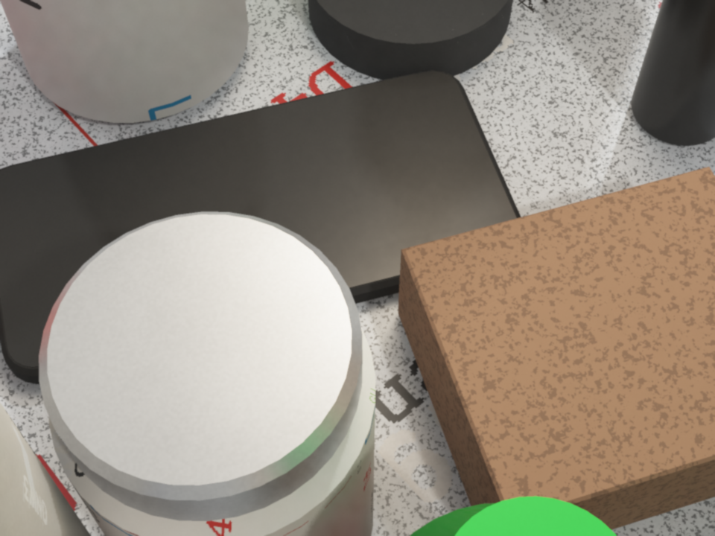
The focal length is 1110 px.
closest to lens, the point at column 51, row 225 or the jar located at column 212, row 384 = The jar located at column 212, row 384
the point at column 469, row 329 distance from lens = 28.0 centimetres
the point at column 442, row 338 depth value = 27.9 centimetres
